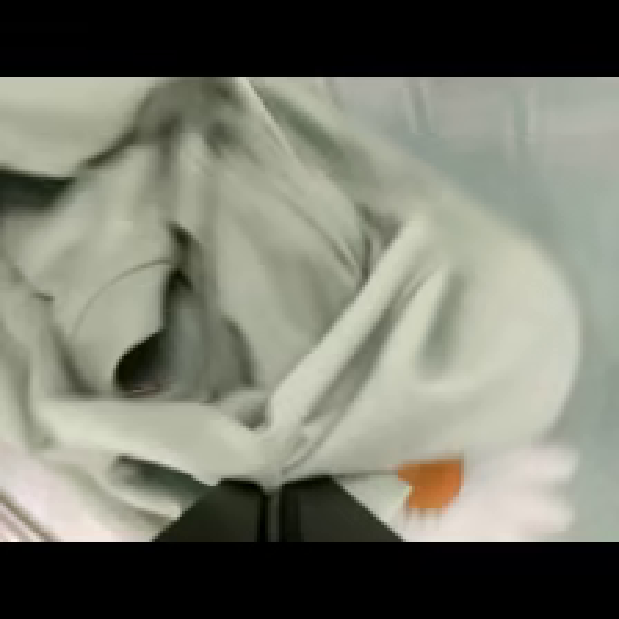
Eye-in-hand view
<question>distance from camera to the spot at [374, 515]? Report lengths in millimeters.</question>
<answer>146 mm</answer>
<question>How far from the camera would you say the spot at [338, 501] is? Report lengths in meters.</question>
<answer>0.151 m</answer>
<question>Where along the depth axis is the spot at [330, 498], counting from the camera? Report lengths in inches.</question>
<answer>6.0 in</answer>
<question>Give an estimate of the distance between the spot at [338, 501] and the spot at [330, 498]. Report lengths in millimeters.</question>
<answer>2 mm</answer>
